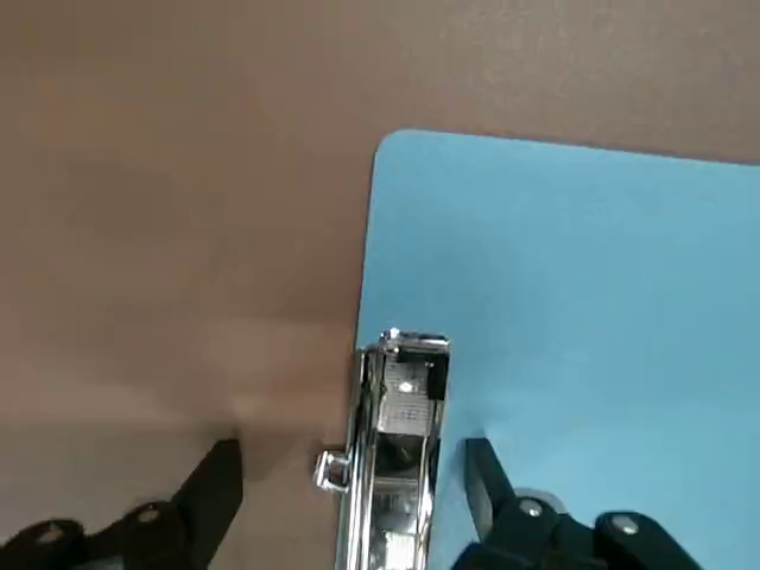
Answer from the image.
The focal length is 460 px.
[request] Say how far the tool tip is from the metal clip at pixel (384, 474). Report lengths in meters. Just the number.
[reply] 0.017
